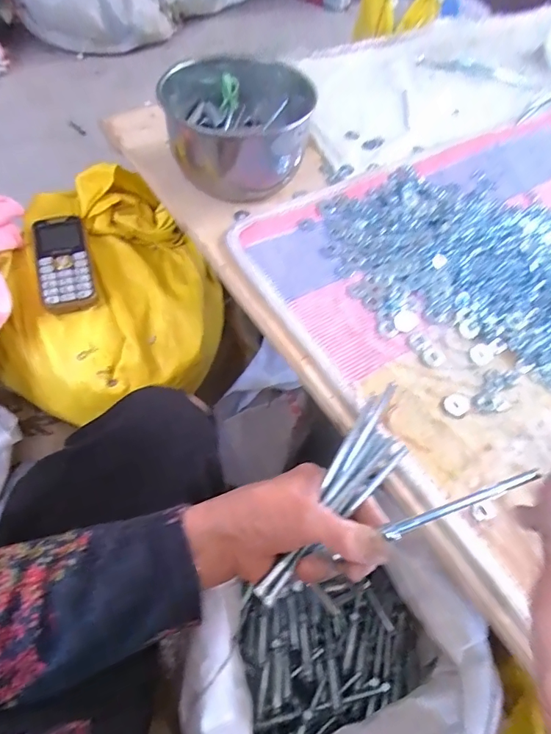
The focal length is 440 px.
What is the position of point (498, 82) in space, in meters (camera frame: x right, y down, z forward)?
(0.375, -0.478, 0.735)

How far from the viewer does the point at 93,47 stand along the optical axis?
5.051 ft

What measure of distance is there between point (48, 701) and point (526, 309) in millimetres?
516

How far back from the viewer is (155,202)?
1.823 feet

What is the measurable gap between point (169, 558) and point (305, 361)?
0.632ft

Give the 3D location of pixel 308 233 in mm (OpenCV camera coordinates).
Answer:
(36, -148, 483)

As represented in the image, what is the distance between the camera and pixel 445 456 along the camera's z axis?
353mm

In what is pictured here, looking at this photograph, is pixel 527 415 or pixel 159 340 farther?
pixel 159 340

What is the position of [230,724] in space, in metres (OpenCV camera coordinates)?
(-0.036, 0.288, 0.353)

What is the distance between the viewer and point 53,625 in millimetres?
279

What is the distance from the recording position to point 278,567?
30.5 centimetres

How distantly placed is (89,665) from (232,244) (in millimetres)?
376

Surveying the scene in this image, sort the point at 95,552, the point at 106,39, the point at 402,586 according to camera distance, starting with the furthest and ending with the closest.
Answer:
the point at 106,39 → the point at 402,586 → the point at 95,552

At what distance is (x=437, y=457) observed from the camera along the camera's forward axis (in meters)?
0.351

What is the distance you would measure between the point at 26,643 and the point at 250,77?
0.588 metres

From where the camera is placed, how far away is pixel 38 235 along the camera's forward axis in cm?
50.7

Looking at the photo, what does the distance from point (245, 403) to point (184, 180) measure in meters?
0.309

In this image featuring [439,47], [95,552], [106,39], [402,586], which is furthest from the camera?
[106,39]

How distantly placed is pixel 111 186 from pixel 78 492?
1.237 ft

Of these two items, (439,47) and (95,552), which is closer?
(95,552)

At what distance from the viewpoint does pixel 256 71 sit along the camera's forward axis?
50.6cm

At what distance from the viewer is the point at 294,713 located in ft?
1.421

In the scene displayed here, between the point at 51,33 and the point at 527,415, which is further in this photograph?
the point at 51,33
